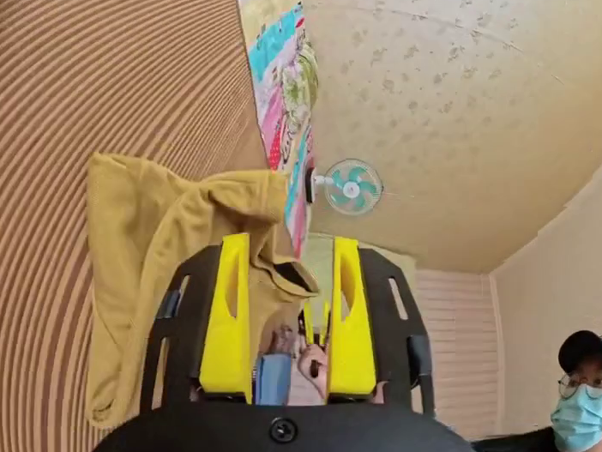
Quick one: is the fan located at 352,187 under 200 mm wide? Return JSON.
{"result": false}
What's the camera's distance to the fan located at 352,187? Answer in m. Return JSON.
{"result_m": 1.502}
